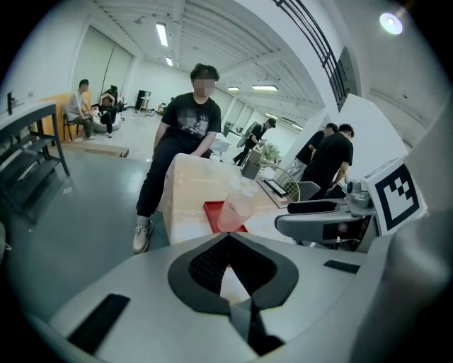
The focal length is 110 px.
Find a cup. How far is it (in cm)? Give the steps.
Location: (230, 218)
Endpoints: (221, 208), (246, 220)
Size in pixels = √((246 − 221)² + (220 − 208)²) = 28 px
Real size ≈ 6.7 cm
Depth = focal length × real size / size in pixels = 110 × 6.7 / 28 = 26.3 cm
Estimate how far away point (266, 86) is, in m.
2.444
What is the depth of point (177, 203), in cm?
28.9
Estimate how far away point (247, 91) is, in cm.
437.6
